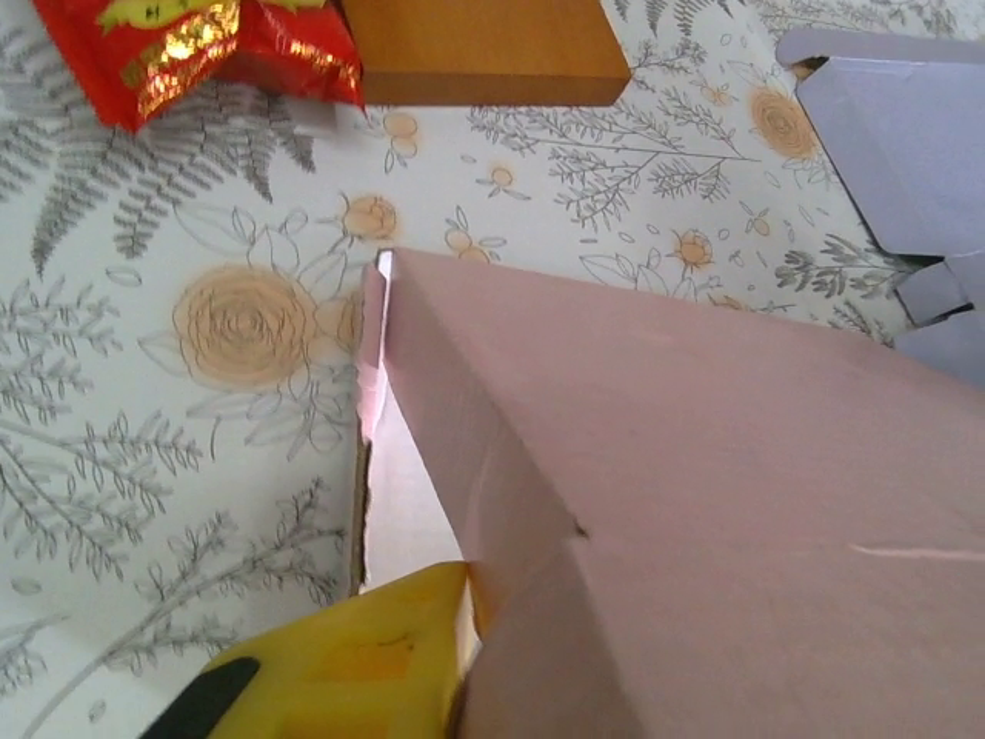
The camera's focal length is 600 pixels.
If the two vertical halves of the frame changed places, would the red snack packet at (139, 54) be found to the left of the centre line?
Answer: No
To push the paper box at (894, 103) off the farther of the photo's left and right edges, which side of it do I poke, right or left?
Answer: Right
To set a sponge in the same half of the image as the part of the paper box at (894, 103), should the robot put it in the right or left half?
Answer: Right
The red snack packet at (139, 54) should sit in the middle of the final image. Adding canvas is not allowed, only trimming: which side, right or left?
Answer: Right
